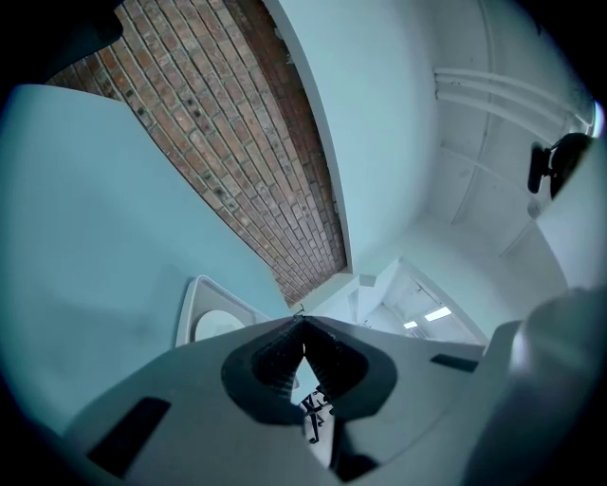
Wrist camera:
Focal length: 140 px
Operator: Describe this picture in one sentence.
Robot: A wide fisheye view past a gripper with dark jaws shows an indoor space with pale walls, a section of red-brown brick, white pipes overhead and bright ceiling lights in the background.
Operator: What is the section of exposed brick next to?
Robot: Smooth, pale painted wall surfaces
Operator: whats closer to the camera pixel [377, 271] or the brick wall at [247, 161]
Robot: brick wall at [247, 161]
Operator: How much distance separates the camera from pixel [340, 116], in millimeters? A rough figure will do.
Robot: 558
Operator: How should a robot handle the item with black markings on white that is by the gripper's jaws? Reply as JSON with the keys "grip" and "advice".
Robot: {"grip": "gentle", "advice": "Check whether the jaws already hold it, then close them slowly and move smoothly so it is not crushed or dropped."}
